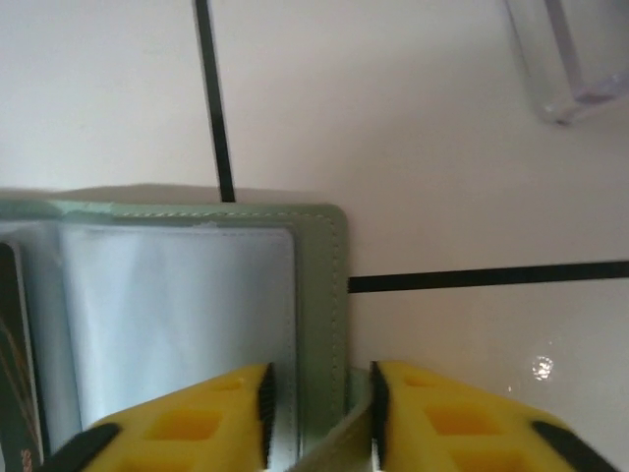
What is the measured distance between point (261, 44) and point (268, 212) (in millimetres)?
39

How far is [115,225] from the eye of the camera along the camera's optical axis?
3.72 inches

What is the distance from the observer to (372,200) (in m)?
0.089

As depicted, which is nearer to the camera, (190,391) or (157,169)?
(190,391)

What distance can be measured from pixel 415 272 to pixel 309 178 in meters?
0.033

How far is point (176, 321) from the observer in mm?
95

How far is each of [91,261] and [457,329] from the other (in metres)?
0.091

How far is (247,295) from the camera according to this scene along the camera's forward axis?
91mm

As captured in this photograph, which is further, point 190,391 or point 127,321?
point 127,321

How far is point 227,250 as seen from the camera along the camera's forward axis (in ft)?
0.296

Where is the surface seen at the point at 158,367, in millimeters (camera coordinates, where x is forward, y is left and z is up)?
(98, 40, -32)

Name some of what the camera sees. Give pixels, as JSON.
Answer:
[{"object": "clear box", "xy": [555, 68]}]

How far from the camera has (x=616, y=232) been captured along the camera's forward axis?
0.080 m

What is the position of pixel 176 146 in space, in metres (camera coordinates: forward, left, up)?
(0.097, 0.035, 0.024)

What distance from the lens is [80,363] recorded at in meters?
0.102

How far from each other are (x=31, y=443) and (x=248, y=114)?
10.2 cm

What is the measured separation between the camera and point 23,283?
9.9cm
